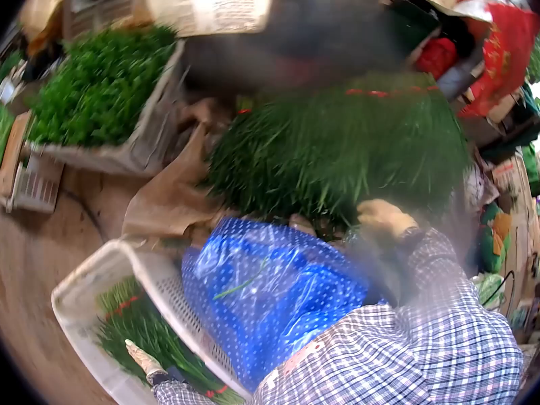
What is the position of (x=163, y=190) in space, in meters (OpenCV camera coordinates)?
(-0.382, -0.037, 0.670)

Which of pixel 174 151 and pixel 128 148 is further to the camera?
pixel 174 151

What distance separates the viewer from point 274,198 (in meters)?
0.681

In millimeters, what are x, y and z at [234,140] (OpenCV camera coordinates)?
(-136, -234, 752)

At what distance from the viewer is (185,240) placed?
2.378 feet

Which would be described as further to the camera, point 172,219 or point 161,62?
point 172,219

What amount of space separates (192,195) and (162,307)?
42.7 centimetres

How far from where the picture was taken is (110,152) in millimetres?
407

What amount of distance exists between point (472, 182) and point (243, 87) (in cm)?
162.7

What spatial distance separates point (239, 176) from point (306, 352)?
1.918 ft

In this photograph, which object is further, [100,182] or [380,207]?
[100,182]

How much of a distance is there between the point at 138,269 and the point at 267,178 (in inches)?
18.65

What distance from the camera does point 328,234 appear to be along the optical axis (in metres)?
0.786

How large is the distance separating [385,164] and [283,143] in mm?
341

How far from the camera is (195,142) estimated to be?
26.03 inches

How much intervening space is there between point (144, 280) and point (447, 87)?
1.119m

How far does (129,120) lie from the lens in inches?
14.82

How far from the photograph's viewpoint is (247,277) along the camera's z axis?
1.209 feet

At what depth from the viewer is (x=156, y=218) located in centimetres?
64.2

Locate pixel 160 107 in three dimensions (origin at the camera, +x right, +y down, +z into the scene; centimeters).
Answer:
(-33.1, -27.5, 50.8)

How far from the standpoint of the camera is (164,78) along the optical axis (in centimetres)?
46.0
